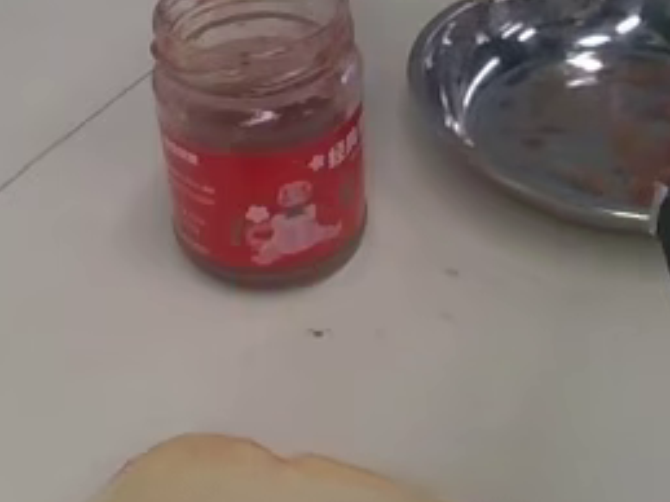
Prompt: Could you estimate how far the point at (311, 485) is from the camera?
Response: 9.3 in

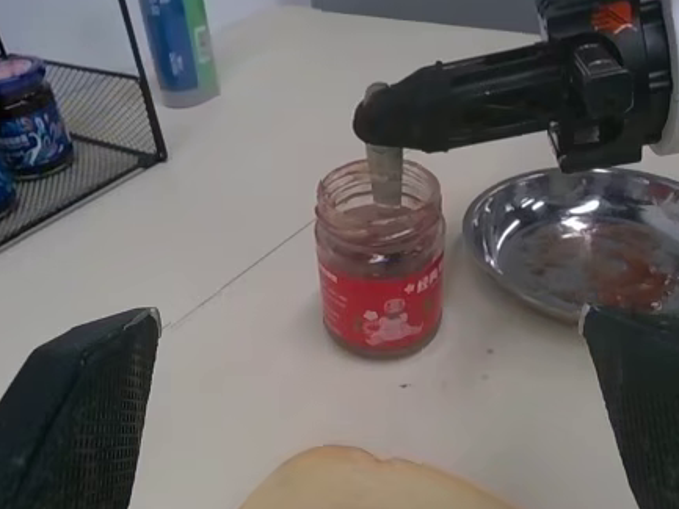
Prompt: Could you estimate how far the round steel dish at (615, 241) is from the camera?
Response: 13.4 in

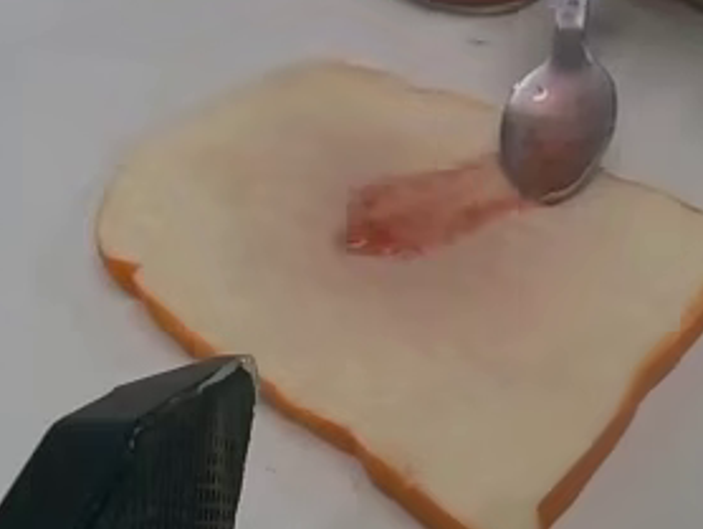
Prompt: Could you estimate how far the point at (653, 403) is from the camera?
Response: 8.1 in

